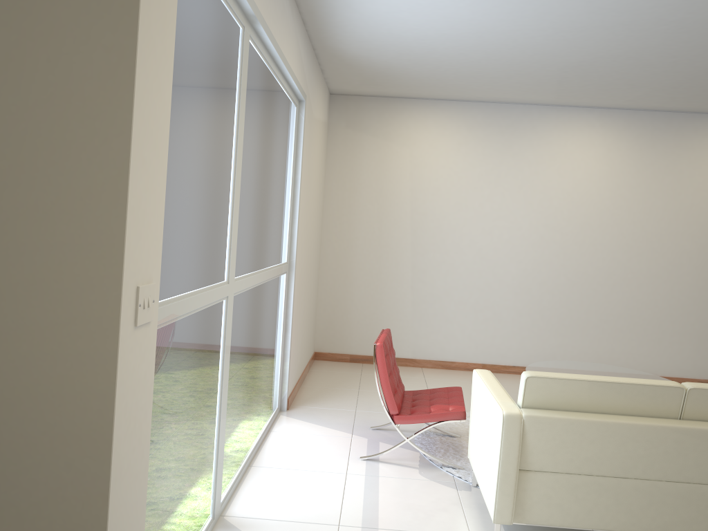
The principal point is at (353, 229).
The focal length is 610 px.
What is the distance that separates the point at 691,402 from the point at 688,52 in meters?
3.23

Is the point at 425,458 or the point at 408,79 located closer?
the point at 425,458

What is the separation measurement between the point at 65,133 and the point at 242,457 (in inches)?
112

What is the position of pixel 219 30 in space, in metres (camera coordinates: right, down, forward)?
(-0.60, -0.90, 2.75)

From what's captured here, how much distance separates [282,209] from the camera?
15.6ft

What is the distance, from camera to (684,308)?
7.13m

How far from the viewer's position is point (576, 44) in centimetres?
498

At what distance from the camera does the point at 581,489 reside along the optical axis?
9.91 feet

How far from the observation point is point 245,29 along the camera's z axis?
317 cm

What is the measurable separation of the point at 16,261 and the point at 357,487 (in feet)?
9.32

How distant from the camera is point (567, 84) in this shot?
245 inches

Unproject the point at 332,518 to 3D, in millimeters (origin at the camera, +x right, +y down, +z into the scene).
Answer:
(-119, 1577, 3333)

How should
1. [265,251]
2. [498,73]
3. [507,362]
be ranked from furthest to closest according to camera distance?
1. [507,362]
2. [498,73]
3. [265,251]

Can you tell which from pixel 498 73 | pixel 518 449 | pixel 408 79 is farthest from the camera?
pixel 408 79

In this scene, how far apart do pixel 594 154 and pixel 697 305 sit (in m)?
2.12

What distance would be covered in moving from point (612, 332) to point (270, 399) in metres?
4.39

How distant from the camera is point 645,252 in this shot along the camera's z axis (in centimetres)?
715

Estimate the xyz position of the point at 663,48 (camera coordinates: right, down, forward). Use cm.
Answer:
(249, -146, 493)

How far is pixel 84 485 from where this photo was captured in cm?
150

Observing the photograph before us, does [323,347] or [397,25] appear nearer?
[397,25]

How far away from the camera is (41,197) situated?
4.96 ft

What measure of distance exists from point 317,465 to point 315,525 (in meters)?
0.82

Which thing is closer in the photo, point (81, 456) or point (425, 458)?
point (81, 456)
